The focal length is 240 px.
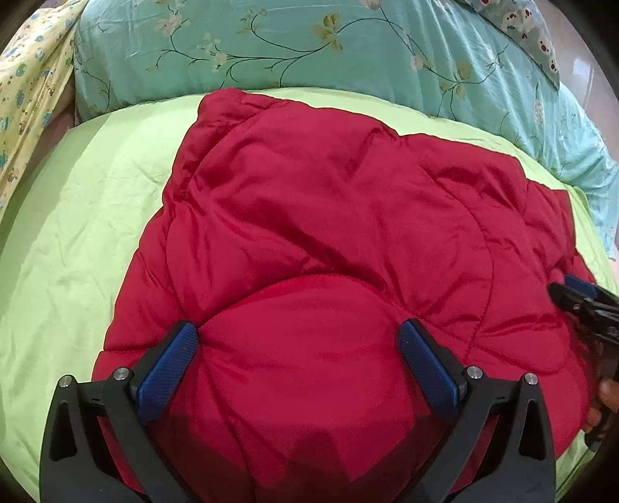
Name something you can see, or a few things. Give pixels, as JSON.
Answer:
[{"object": "green sheet", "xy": [89, 201]}]

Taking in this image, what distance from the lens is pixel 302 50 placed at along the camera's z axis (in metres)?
0.269

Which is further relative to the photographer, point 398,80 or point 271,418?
point 398,80

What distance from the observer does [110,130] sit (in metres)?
0.271

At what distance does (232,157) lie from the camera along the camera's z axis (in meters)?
0.131

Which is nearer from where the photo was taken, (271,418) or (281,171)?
(271,418)

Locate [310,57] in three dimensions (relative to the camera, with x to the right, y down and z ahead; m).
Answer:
(0.018, -0.307, 0.278)

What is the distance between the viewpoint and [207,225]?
4.86 inches

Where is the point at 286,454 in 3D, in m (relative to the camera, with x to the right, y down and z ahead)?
(-0.005, 0.089, 0.078)

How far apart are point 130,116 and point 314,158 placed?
395 mm

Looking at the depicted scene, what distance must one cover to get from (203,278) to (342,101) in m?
0.340

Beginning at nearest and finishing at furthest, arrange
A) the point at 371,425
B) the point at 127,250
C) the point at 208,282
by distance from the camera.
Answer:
the point at 371,425
the point at 208,282
the point at 127,250

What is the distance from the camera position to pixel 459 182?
5.18 inches

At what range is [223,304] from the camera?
0.366 feet

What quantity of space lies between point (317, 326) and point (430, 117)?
0.445 metres

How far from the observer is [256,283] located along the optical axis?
115mm

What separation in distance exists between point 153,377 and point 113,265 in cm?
15.1

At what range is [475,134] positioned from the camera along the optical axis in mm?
324
